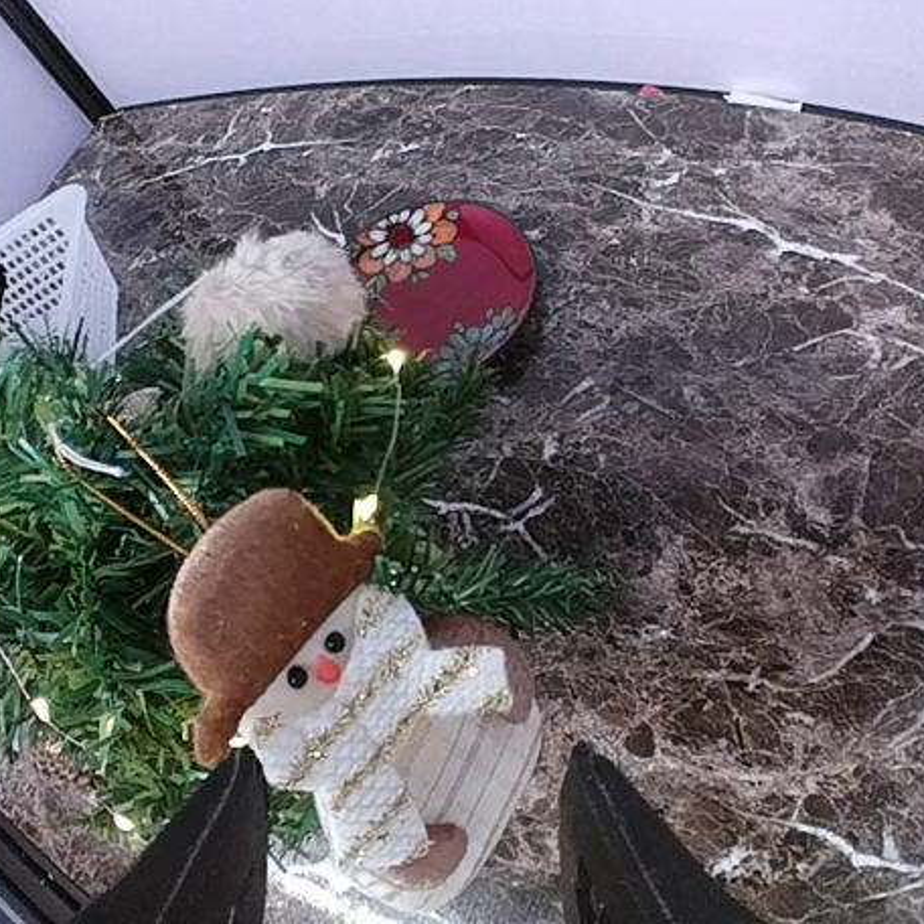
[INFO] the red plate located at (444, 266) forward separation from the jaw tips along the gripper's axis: 16 in
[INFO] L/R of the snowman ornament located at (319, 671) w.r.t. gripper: Left
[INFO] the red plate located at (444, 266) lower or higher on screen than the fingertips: Higher
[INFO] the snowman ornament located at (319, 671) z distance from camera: 6 in
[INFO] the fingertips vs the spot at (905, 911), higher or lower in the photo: Higher
